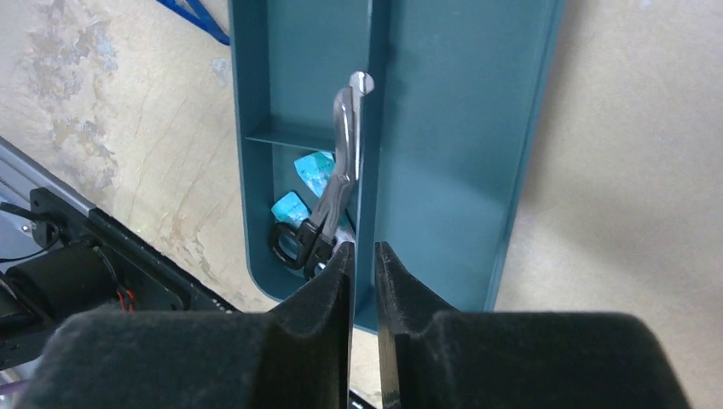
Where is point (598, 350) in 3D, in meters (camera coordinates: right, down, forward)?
(0.020, 0.012, 0.032)

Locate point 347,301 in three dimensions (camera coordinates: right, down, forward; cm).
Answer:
(-0.6, 2.6, 10.7)

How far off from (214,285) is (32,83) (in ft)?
0.771

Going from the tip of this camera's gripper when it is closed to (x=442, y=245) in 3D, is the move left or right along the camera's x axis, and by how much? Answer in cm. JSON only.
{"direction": "right", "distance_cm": 4.4}

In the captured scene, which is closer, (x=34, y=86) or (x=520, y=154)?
(x=520, y=154)

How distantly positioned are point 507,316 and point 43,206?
46.5cm

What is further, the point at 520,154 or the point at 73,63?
the point at 73,63

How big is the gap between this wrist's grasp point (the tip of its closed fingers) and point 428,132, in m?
0.080

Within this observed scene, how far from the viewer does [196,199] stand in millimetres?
285

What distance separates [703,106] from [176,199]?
32.7 centimetres

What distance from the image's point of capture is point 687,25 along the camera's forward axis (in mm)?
144

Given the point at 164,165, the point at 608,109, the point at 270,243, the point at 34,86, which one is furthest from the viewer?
the point at 34,86

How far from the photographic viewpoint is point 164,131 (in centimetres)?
27.4

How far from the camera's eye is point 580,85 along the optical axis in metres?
0.164

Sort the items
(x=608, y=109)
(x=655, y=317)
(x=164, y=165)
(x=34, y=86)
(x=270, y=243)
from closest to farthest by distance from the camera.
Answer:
(x=608, y=109) → (x=655, y=317) → (x=270, y=243) → (x=164, y=165) → (x=34, y=86)

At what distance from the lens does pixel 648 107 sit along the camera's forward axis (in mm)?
157

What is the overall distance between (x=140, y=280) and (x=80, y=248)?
58mm

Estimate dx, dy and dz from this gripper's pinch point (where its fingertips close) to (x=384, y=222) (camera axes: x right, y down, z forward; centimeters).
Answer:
(1.2, -0.8, 7.5)

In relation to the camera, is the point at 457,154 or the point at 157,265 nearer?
the point at 457,154

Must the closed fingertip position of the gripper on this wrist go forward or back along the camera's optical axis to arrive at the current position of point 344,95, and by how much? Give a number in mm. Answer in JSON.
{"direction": "forward", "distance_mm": 27}

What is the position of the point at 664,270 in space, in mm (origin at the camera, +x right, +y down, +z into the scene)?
(142, 29, 176)

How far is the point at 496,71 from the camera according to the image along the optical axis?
0.173 metres

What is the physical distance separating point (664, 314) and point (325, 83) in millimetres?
214

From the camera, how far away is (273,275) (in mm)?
257

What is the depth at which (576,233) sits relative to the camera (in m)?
0.186

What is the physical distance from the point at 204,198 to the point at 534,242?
0.758 ft

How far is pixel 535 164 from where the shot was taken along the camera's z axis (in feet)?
0.598
